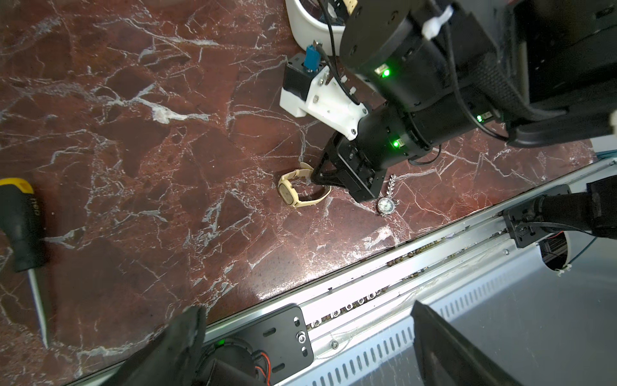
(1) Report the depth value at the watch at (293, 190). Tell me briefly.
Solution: The depth is 28.9 centimetres.
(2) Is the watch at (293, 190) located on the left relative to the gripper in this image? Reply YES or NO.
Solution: YES
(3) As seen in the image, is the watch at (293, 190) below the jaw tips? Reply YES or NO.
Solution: NO.
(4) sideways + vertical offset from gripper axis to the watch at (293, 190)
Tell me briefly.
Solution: Move the gripper 1.9 centimetres left and 4.1 centimetres down.
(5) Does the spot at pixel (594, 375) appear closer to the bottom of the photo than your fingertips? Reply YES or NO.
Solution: YES.
